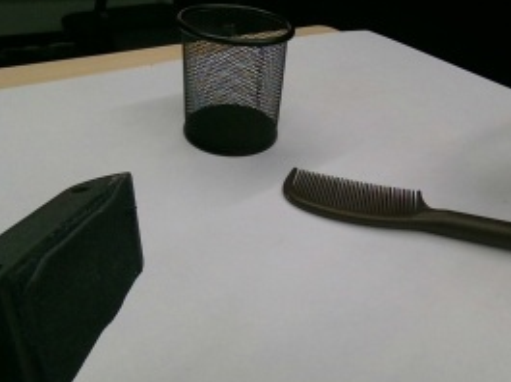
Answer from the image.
To bring the cup to the comb, is the motion to the right or to the left in the image? Answer: right
Please say whether the cup is too wide for gripper fingers that open to 160 mm. (Y/N) Answer: N
For the cup to reach the comb, which vertical direction in the image does it need to move? Answer: down
